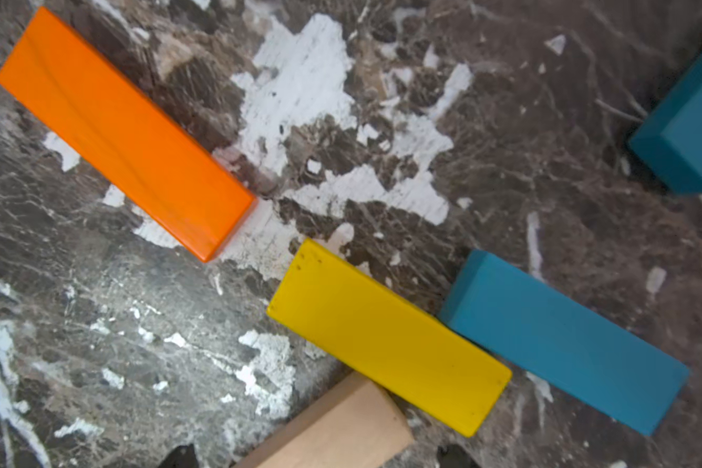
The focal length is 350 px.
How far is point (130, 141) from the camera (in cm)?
12.1
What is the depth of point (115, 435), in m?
0.151
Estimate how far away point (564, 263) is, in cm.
14.1
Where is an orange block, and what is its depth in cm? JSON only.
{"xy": [58, 76], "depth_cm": 11.8}
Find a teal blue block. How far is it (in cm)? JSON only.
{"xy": [503, 308], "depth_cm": 12.8}
